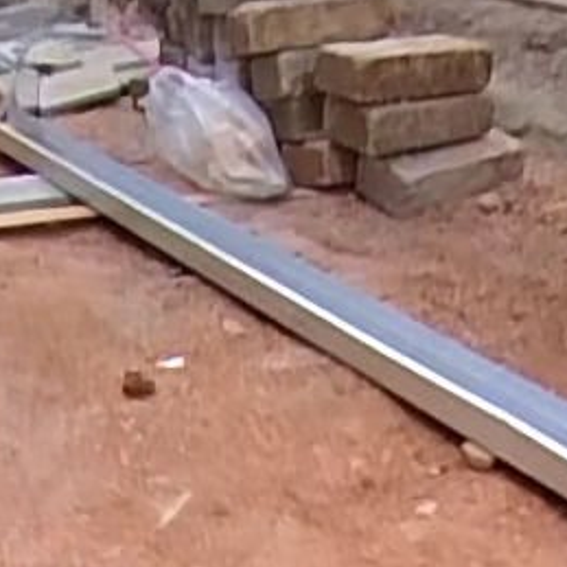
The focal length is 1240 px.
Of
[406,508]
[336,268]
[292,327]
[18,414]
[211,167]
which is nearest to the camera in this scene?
[406,508]

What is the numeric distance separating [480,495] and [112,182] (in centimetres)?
76.3

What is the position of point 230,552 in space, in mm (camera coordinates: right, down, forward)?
(-40, 205, 944)

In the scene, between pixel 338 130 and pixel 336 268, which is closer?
pixel 336 268

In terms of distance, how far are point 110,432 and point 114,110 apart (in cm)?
100.6

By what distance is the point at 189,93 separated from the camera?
1.60m

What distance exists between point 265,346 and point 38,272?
0.32 m

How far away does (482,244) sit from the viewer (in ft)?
4.87

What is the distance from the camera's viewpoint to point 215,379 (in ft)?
3.82

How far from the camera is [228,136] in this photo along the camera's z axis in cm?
156.2

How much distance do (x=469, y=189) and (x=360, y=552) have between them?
2.437ft

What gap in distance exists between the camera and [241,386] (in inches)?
45.44

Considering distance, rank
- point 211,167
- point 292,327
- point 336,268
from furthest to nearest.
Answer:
point 211,167 > point 336,268 > point 292,327

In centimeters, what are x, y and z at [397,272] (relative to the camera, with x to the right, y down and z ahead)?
(12.6, -1.2, 139.2)

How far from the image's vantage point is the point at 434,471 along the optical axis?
3.418 feet

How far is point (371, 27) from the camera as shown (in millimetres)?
1674

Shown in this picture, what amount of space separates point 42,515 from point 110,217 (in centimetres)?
61.5

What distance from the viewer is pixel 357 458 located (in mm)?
1060

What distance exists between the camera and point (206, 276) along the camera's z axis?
1.35 m

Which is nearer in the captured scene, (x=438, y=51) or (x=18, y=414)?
(x=18, y=414)

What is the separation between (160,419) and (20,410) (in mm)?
131

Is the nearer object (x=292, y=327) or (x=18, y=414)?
(x=18, y=414)

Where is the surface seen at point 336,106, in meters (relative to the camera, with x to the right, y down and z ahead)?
(0.064, -0.219, 1.549)
